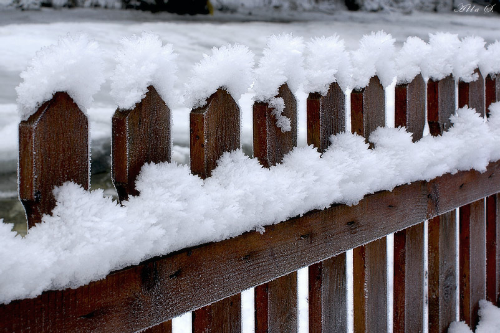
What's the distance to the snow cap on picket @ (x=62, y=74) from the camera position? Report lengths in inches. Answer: 26.2 inches
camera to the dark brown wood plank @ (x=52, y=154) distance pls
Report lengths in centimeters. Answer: 67.7 centimeters
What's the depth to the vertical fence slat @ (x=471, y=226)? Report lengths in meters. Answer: 1.586 meters
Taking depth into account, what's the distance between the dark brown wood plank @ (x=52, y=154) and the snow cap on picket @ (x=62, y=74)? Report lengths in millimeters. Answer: 101 millimeters
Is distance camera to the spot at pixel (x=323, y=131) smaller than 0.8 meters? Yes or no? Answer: no
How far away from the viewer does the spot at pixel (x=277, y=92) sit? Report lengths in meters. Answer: 0.951 meters
